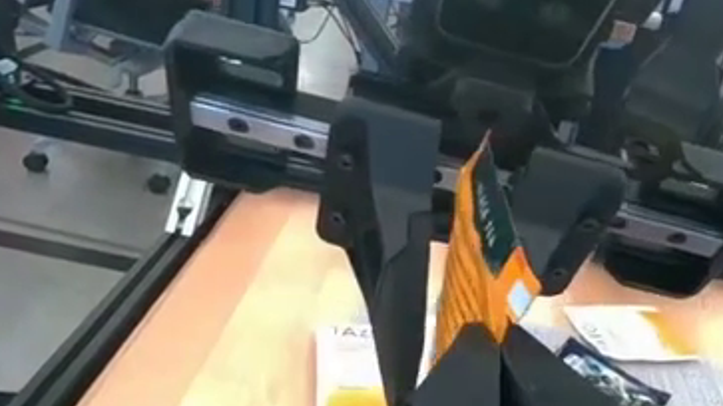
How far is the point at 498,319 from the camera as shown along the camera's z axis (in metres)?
0.100

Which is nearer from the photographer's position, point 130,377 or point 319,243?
point 130,377

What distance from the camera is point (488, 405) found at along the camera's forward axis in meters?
0.072

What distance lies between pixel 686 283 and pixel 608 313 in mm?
264

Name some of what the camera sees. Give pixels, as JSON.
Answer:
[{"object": "sachet", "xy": [482, 303]}]

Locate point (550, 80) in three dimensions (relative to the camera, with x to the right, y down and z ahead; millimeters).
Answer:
(59, -38, 200)

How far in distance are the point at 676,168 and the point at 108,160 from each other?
7.375 ft

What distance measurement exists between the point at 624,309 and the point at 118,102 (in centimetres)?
48.3

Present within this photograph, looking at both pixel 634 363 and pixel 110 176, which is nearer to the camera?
pixel 634 363

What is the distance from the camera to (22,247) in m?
1.786

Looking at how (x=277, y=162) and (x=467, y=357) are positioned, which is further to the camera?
(x=277, y=162)

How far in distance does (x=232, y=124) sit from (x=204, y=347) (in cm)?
21.6

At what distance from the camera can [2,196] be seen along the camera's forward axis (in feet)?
6.533

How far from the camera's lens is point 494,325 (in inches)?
3.89

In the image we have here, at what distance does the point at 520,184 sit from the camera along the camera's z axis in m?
0.192

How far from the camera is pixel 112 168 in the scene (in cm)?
220.2

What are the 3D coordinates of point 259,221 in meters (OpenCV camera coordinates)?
(-0.079, 0.016, 0.528)

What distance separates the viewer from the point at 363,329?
0.416 meters
